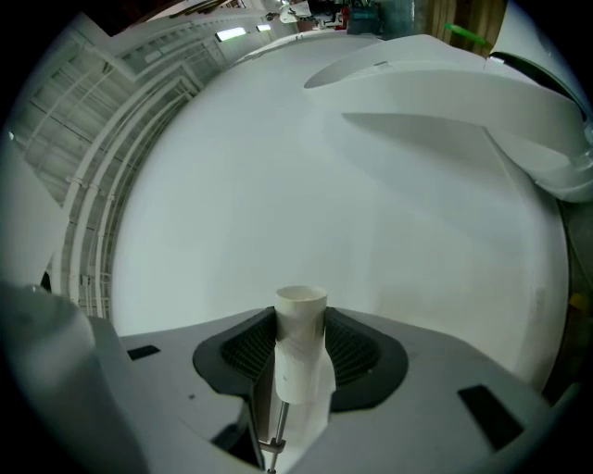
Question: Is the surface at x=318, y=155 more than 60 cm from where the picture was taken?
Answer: No.

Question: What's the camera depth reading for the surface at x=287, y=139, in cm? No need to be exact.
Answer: 28

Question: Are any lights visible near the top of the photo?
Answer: Yes, bright ceiling lights.

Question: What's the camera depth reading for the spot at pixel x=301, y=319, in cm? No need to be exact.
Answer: 10

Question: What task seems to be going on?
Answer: A gripper seems to be handling a white cylindrical piece above a white surface.

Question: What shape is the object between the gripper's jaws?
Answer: It is a cylinder.

